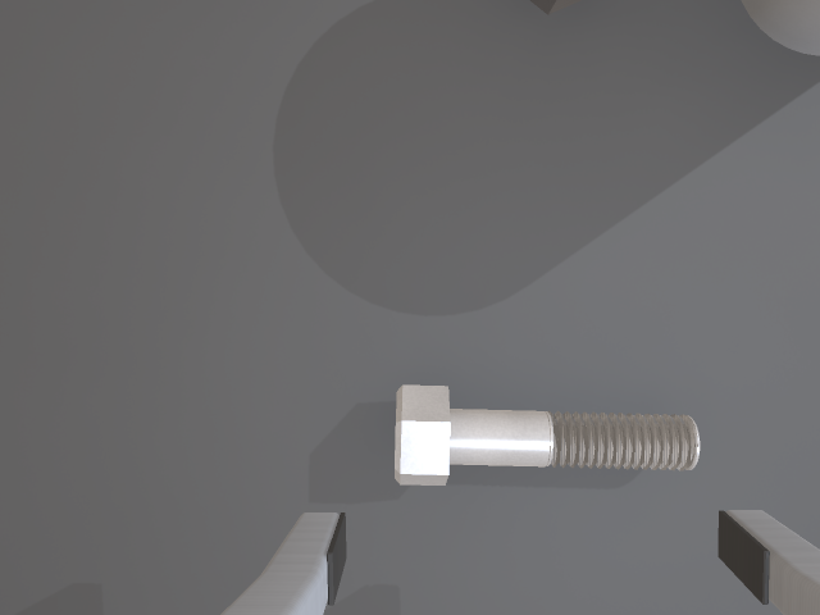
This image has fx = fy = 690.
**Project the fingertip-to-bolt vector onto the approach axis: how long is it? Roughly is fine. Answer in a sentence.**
The remaining forward travel before the fingers are even with the bolt is 48 millimetres.

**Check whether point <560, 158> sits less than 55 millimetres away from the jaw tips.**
No.

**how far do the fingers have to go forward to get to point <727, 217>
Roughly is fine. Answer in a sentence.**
Counting only the direction the gripper points, point <727, 217> is ahead of the jaw tips by 70 millimetres.

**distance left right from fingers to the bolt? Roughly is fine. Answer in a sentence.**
The left/right displacement of the bolt relative to the tool tip is 7 millimetres to the right.

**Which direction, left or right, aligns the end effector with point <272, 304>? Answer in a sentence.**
For alignment with point <272, 304>, the direction of travel is left.

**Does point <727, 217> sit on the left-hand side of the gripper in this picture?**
No.

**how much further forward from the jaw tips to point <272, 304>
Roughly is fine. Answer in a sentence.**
The fingertips would draw level with point <272, 304> after a forward move of 65 millimetres.

